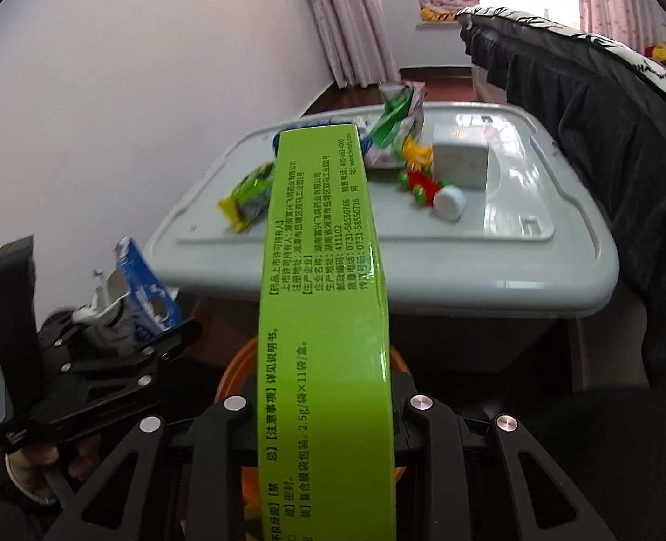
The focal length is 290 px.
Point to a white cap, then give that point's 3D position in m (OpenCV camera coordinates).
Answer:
(449, 203), at (0.114, -0.066, 0.260)

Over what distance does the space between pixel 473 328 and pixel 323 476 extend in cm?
32.7

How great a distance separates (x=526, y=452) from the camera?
47 millimetres

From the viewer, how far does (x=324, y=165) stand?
8.7cm

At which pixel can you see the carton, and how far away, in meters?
[140,293], 0.150 meters

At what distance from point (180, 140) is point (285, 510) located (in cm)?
92.6

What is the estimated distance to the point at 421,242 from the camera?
0.883ft

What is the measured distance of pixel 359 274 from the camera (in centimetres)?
7.1

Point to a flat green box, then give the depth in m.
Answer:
[327, 307], 0.068 m

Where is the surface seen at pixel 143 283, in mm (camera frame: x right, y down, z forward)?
(-127, 8, 162)

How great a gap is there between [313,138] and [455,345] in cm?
37.2

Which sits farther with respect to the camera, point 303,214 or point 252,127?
point 252,127

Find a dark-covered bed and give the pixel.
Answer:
(607, 120)

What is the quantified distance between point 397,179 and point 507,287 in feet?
0.658

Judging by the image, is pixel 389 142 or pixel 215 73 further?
pixel 215 73

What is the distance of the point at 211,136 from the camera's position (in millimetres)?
841

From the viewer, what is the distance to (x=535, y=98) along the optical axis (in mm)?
393

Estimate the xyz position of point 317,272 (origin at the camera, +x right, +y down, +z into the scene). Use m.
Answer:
(-0.004, 0.001, 0.072)

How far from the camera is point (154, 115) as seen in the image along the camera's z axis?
0.607 metres

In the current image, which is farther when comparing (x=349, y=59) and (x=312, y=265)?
(x=349, y=59)

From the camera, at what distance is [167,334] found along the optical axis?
157mm
